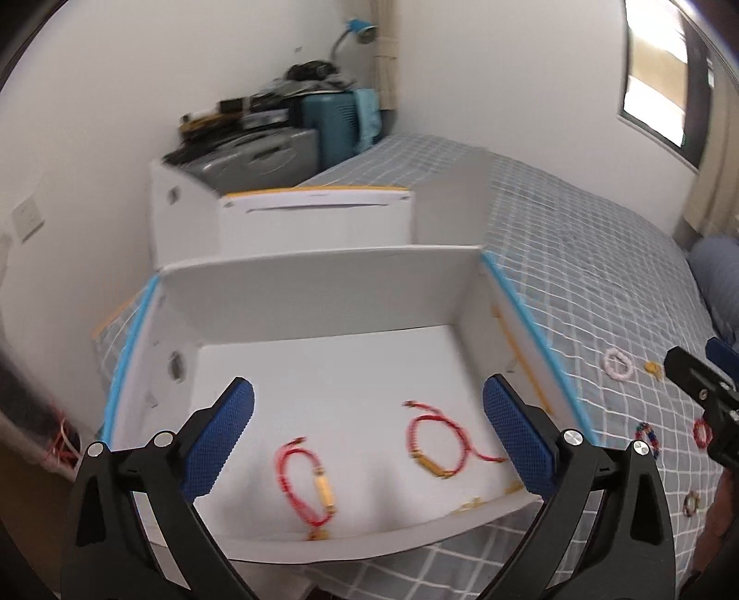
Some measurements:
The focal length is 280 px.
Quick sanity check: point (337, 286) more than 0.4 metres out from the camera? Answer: no
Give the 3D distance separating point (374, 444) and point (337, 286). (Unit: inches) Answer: 6.2 inches
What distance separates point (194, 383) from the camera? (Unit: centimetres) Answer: 27.1 centimetres
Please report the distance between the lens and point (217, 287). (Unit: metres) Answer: 0.251 metres
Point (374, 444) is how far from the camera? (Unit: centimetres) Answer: 24.6 centimetres
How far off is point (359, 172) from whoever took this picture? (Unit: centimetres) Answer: 82.4 centimetres
